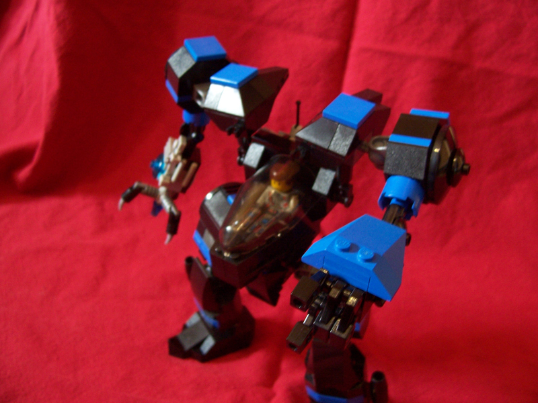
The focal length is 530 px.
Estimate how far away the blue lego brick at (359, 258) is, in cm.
17.6
